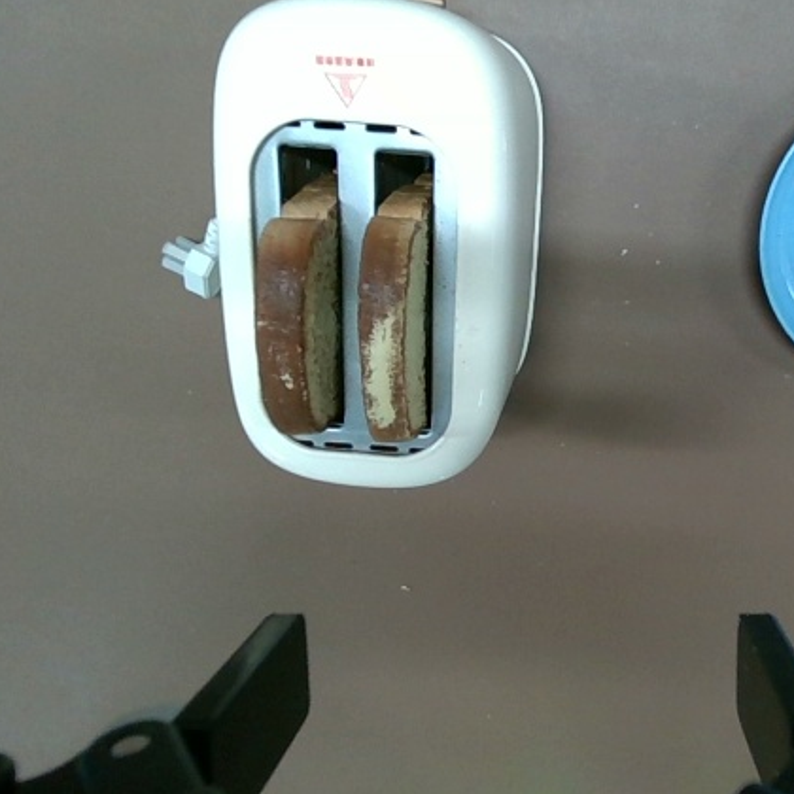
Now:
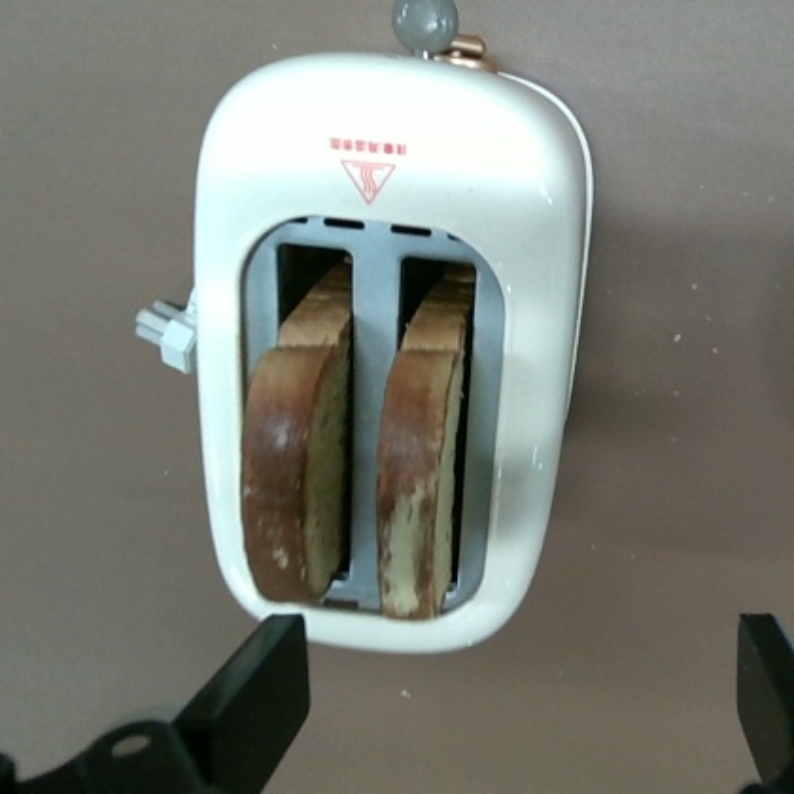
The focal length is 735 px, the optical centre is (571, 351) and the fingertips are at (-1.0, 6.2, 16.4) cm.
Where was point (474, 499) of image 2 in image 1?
[441, 353]
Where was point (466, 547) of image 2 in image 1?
[436, 394]
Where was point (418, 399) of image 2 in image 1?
[388, 246]
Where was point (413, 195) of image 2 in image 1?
[381, 99]
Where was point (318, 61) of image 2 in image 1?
out of view
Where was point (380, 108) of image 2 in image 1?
[353, 31]
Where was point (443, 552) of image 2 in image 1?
[415, 384]
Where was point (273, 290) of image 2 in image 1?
[276, 183]
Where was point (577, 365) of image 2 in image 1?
[538, 275]
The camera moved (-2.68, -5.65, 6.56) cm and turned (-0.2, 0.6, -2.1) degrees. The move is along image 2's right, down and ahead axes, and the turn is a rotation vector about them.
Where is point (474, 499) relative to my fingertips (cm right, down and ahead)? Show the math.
Same point in image 1: (441, 353)
Lens distortion: small
With the camera's turn undone = (441, 353) rotated by (0.2, -0.6, 2.1) degrees = (433, 346)
Disparity in y = 346 - 499 = -153 px
Pixels from centre = 346 - 351 = -5 px
Depth = (focal length * move down - pixels from centre * move ahead) / disparity = (735 * (-5.65) - (-5) * 6.56) / (-153) = (-4152.75 - (-32.8)) / (-153) = -4119.95 / (-153) = 26.9 cm
Right of the camera = (x - centre x) * depth / focal length = (474 - 571) * 26.9 / 735 = -3.6 cm
Down from the camera = (y - centre y) * depth / focal length = (499 - 351) * 26.9 / 735 = 5.4 cm
From the fingertips = (right, down, depth) - fingertips = (-3.6, 5.4, 26.9) - (-1.0, 6.2, 16.4) = (-2.6, -0.8, 10.5) cm
Between the fingers? no
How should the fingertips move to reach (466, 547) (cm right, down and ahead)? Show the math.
Same point in image 1: (436, 394)
Lens distortion: small
With the camera's turn undone = (436, 394) rotated by (0.2, -0.6, 2.1) degrees = (427, 386)
Disparity in y = 386 - 547 = -161 px
Pixels from centre = 386 - 351 = 35 px
Depth = (focal length * move down - pixels from centre * move ahead) / disparity = (735 * (-5.65) - 35 * 6.56) / (-161) = (-4152.75 - 229.6) / (-161) = -4382.35 / (-161) = 27.2 cm
Right of the camera = (x - centre x) * depth / focal length = (466 - 571) * 27.2 / 735 = -3.9 cm
Down from the camera = (y - centre y) * depth / focal length = (547 - 351) * 27.2 / 735 = 7.3 cm
From the fingertips = (right, down, depth) - fingertips = (-3.9, 7.3, 27.2) - (-1.0, 6.2, 16.4) = (-2.9, 1.1, 10.8) cm
Between the fingers? no
